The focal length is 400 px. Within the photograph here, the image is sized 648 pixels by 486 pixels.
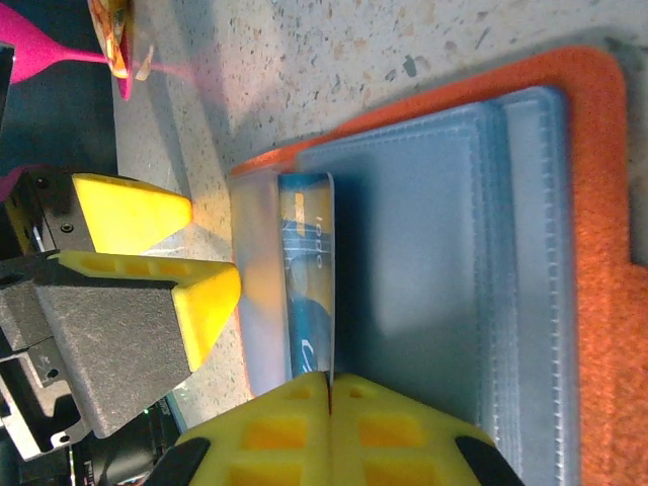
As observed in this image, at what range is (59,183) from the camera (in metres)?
0.200

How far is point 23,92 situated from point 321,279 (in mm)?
588

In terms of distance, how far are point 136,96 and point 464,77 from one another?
1.188 ft

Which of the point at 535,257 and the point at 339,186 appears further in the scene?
the point at 339,186

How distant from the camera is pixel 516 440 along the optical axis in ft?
0.229

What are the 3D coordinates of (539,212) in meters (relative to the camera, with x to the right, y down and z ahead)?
(0.034, -0.006, 0.062)

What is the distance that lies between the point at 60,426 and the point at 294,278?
0.093 metres

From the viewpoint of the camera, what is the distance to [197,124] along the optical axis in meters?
0.212

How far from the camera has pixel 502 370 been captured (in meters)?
0.069

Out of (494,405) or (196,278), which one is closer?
(494,405)

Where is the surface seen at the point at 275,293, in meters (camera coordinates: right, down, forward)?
(-0.017, 0.016, 0.136)

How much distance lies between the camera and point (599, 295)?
0.057m

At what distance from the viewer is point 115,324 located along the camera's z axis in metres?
0.117

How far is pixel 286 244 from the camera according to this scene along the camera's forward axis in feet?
0.381

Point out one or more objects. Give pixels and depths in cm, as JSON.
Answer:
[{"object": "blue card", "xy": [307, 284], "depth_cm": 10.9}, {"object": "card holder", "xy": [597, 201], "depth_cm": 5.6}]

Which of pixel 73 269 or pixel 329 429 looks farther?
pixel 73 269

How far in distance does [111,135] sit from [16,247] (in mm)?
474

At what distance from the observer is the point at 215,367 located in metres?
0.230
